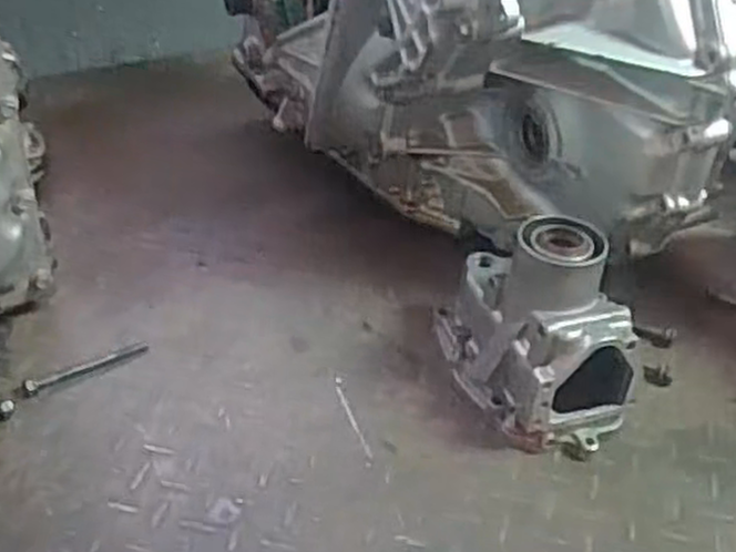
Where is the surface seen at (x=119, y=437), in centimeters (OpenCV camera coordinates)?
(-18.6, 12.1, 63.3)

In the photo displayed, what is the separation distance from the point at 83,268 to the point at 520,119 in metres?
0.429

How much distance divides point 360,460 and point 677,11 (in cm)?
39.9

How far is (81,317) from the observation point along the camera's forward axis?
2.438ft

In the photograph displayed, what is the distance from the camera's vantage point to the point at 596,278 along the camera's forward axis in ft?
2.093

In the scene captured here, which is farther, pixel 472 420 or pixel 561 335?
pixel 472 420

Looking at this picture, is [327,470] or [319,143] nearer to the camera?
[327,470]

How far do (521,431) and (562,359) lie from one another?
0.228 ft

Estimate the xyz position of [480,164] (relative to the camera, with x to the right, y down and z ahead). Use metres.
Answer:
(0.107, -0.106, 0.814)

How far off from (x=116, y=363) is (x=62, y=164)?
32.1 centimetres

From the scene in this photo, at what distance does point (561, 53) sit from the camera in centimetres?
65.0

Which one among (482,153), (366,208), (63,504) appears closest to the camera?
(63,504)

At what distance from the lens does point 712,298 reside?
80.6cm

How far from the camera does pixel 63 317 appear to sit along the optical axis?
744 millimetres

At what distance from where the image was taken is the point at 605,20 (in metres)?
0.643

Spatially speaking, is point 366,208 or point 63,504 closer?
point 63,504

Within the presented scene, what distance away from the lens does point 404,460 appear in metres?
0.621

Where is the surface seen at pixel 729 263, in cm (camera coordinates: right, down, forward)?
(35.6, -1.3, 85.1)

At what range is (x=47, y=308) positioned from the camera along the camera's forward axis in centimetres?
75.1

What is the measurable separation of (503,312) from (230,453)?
0.764ft

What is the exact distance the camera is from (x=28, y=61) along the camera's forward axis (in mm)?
2332

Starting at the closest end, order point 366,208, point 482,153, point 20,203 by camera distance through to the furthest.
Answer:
point 20,203, point 482,153, point 366,208

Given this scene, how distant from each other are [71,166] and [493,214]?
459 millimetres
